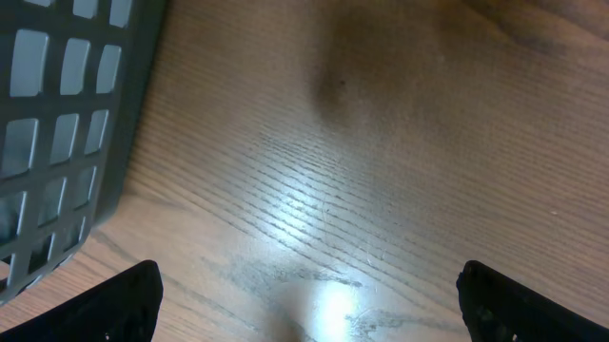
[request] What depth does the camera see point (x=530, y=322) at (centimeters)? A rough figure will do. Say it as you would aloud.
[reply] six centimetres
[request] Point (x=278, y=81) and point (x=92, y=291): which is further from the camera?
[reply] point (x=278, y=81)
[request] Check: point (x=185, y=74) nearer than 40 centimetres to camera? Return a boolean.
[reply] true
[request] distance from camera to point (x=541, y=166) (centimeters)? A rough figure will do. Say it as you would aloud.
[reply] nineteen centimetres
